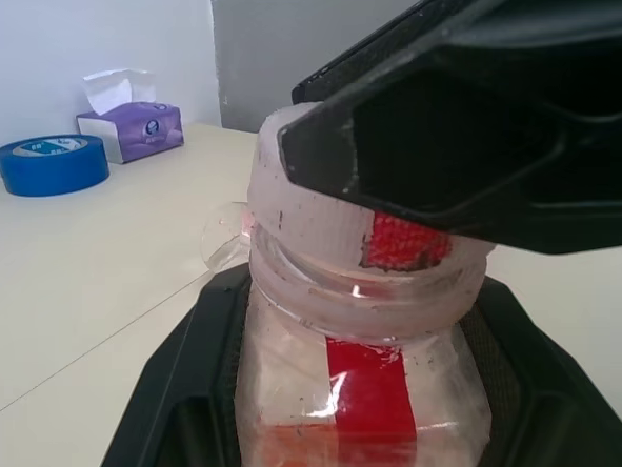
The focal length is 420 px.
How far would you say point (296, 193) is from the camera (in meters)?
0.056

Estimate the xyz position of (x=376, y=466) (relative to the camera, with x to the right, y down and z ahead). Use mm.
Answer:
(10, 36, 63)

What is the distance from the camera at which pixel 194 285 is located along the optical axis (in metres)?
0.318

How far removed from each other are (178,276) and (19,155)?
318 millimetres

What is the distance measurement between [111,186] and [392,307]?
1.731 ft

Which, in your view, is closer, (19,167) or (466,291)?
(466,291)

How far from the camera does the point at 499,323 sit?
0.225ft

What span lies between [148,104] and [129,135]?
7.4cm

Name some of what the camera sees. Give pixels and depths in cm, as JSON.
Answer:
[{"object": "bottle", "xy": [361, 403], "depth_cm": 6.1}]

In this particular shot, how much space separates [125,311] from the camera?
29.1 centimetres

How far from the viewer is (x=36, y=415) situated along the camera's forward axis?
8.41 inches

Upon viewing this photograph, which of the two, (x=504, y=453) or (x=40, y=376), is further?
(x=40, y=376)

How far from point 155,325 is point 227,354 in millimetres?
236

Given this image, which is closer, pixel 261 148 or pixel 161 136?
pixel 261 148

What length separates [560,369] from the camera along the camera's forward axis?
61 millimetres

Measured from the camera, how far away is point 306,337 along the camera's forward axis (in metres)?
0.066

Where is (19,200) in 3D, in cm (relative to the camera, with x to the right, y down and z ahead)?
(-34.1, -3.9, 47.8)

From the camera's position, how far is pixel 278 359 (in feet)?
0.213
